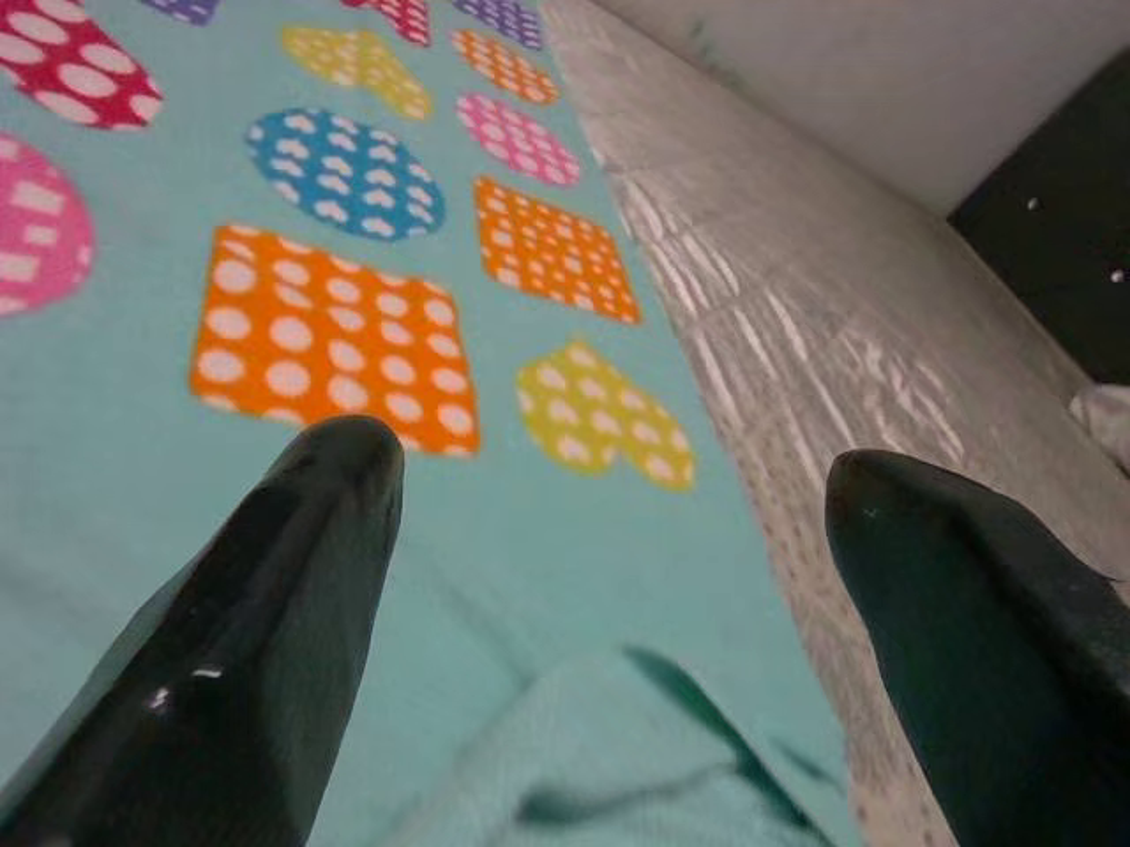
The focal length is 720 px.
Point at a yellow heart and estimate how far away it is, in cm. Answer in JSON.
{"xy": [587, 413], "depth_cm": 43.7}
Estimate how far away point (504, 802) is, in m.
0.235
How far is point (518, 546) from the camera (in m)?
0.334
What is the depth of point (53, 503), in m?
0.236
